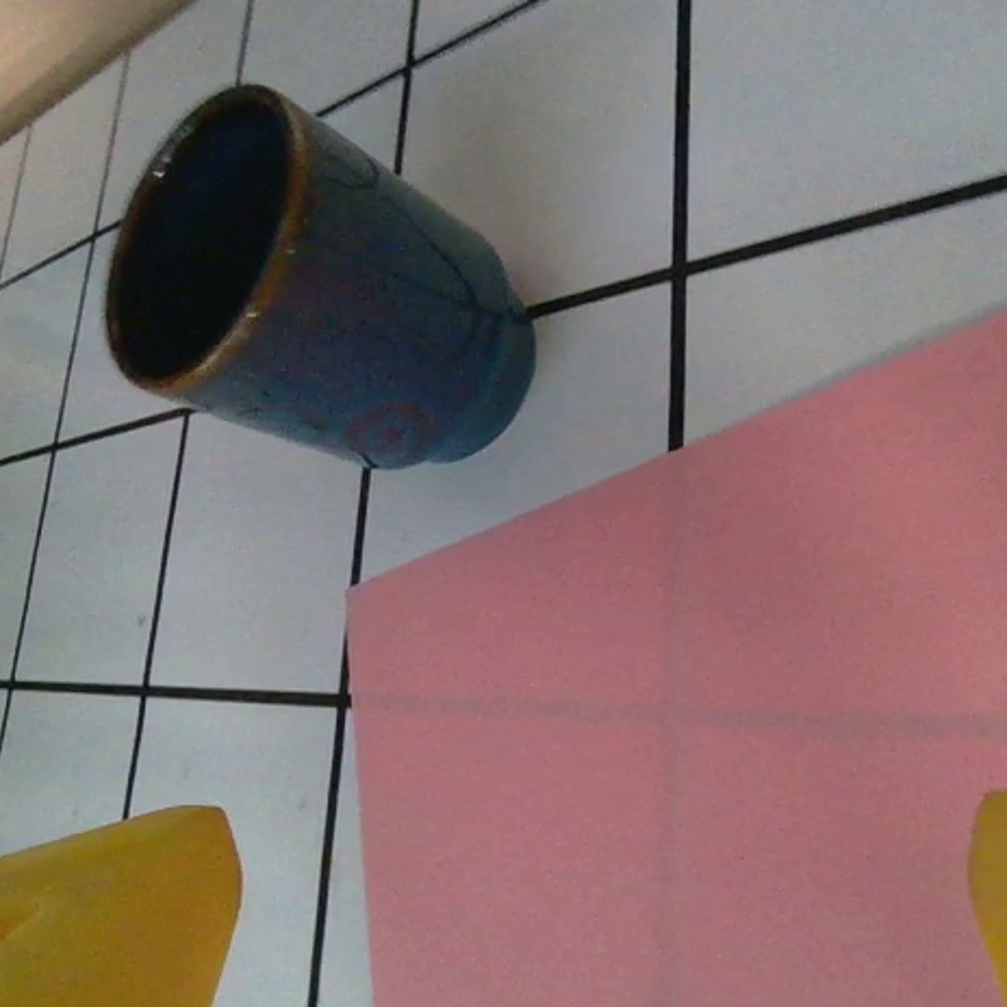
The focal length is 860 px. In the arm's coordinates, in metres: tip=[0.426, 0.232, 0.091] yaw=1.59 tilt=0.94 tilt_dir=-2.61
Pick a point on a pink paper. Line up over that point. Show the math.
Pink paper: at (819, 717)
Where the gripper would land: (836, 829)
Offset right in the picture ≈ -0.001 m
Offset up in the picture ≈ 0.019 m
Picture right, in the arm's axes = (cos(yaw), sin(yaw)) = (cos(1.59), sin(1.59)) = (-0.019, 1.000)
Picture up, in the arm's axes = (-sin(yaw), cos(yaw)) = (-1.000, -0.019)
Move = offset right × picture right + offset up × picture up = -0.001 × (-0.019, 1.000) + 0.019 × (-1.000, -0.019) = (-0.019, -0.001) m
New position = tip + move = (0.426, 0.232) + (-0.019, -0.001) = (0.407, 0.231) m
Distance to move = √((-0.019)² + (-0.001)²) = 0.019 m
Lined up before moving (within 0.02 m)? 0.019 < 0.02, so yes
